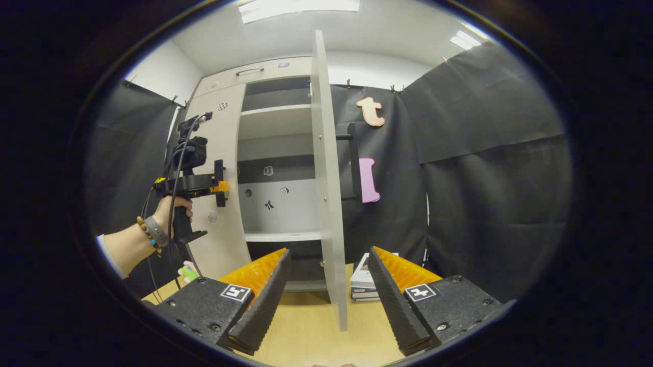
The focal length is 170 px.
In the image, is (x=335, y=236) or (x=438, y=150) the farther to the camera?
(x=438, y=150)

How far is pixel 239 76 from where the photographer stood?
0.41 meters

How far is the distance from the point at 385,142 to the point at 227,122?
3.010 feet

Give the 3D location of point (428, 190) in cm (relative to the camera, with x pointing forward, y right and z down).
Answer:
(96.3, 68.6, 2.2)

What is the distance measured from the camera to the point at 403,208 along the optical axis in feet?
3.26

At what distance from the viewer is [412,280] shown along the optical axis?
0.08 meters

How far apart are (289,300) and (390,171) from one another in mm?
979

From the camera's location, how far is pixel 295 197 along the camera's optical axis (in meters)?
0.73

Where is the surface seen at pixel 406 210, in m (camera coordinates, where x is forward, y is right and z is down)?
(0.993, 0.526, 0.177)

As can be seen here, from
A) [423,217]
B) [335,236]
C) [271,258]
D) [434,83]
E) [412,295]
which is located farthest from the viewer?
[423,217]

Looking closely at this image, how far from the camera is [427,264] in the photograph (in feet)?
3.25

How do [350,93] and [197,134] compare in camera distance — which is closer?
[197,134]

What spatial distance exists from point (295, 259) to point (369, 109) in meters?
1.16

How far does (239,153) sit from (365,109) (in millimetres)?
871

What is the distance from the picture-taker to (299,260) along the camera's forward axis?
2.291ft

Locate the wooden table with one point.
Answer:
(306, 331)

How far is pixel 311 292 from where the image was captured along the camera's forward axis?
0.56 metres

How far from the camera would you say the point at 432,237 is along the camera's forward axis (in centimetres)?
94.5
